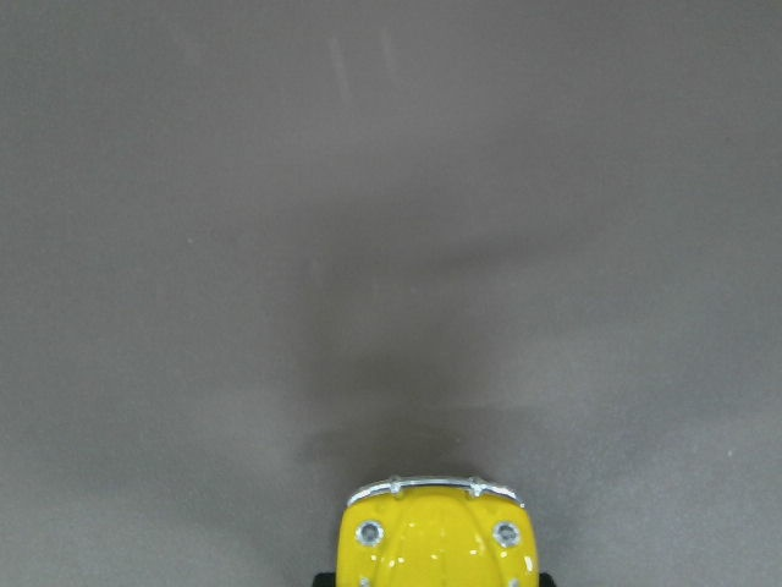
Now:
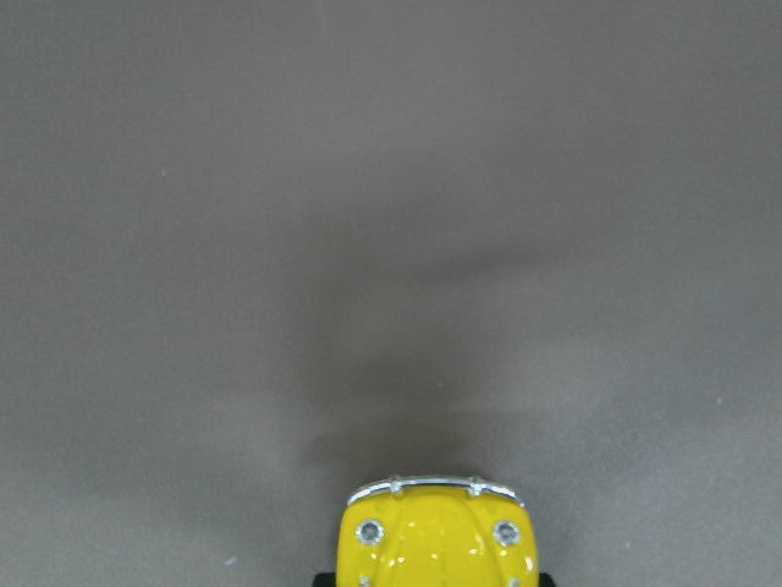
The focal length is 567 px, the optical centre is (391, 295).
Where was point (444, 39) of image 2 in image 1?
[461, 95]
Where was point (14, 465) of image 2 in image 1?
[47, 495]
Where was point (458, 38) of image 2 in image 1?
[475, 93]
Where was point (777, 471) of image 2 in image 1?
[772, 500]
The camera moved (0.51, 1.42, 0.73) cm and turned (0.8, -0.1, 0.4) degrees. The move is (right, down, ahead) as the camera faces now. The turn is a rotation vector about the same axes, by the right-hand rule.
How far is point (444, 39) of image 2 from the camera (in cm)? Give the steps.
In image 1: (461, 95)
Lens distortion: small
Without the rotation = (461, 95) rotated by (-0.8, 0.1, -0.4) degrees = (460, 103)
Parallax in y = 103 − 39 = 64 px
Pixels from centre = 103 − 295 = -192 px
Depth = (focal length × move down − pixels from centre × move ahead) ÷ parallax = (567 × 1.42 − (-192) × 0.73) ÷ 64 = (805.14 − (-140.16)) ÷ 64 = 945.3 ÷ 64 = 14.8 cm
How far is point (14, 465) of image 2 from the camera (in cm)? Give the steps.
In image 1: (47, 495)
Lens distortion: small
Without the rotation = (47, 495) rotated by (-0.8, 0.1, -0.4) degrees = (48, 506)
Parallax in y = 506 − 465 = 41 px
Pixels from centre = 506 − 295 = 211 px
Depth = (focal length × move down − pixels from centre × move ahead) ÷ parallax = (567 × 1.42 − 211 × 0.73) ÷ 41 = (805.14 − 154.03) ÷ 41 = 651.11 ÷ 41 = 15.9 cm
